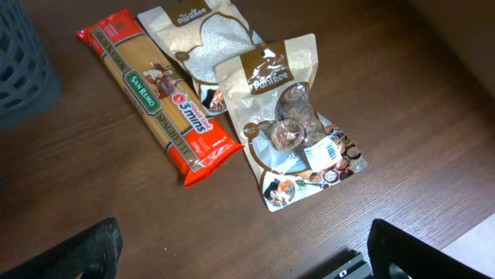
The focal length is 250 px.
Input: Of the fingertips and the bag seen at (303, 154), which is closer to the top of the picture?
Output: The bag seen at (303, 154)
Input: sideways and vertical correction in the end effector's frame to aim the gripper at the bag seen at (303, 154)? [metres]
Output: Right by 0.085 m, down by 0.105 m
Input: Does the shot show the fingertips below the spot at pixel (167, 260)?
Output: No
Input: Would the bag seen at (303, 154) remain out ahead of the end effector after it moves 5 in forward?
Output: Yes
